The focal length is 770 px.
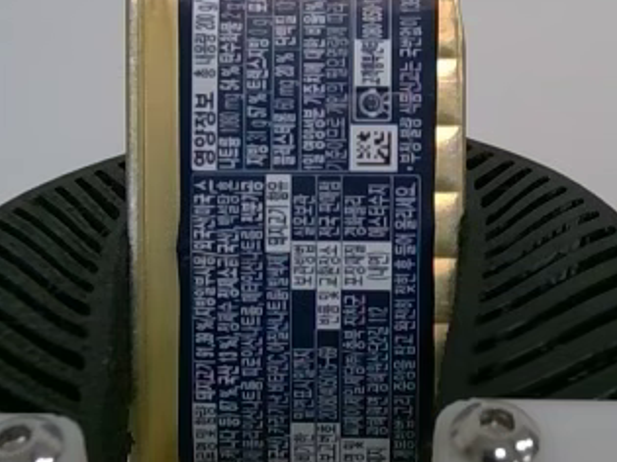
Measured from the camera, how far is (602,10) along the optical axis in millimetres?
618

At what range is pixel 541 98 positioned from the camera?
637mm

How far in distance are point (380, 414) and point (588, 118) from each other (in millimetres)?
616

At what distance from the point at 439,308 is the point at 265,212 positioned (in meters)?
0.027

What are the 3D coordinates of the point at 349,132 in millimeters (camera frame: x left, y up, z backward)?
(-6, 13, -102)

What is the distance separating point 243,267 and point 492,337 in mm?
35

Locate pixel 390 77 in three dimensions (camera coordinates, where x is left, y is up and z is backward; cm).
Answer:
(-1.1, 2.1, -10.1)

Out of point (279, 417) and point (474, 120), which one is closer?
point (279, 417)

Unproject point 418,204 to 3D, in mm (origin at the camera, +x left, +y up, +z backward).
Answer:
(-15, 4, -103)

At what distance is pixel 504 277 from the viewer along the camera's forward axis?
3.80 inches

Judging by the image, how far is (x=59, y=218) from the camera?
11.2 centimetres

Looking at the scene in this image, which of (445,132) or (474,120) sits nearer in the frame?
(445,132)

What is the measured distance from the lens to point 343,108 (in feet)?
0.334

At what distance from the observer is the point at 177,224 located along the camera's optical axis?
0.104m

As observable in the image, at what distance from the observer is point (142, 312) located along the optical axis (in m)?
0.106

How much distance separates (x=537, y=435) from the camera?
0.068m

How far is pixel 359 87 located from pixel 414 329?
0.034 m

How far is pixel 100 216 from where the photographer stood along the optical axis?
11.2 centimetres

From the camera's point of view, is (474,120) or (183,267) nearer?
(183,267)

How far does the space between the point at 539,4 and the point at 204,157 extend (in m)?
0.563
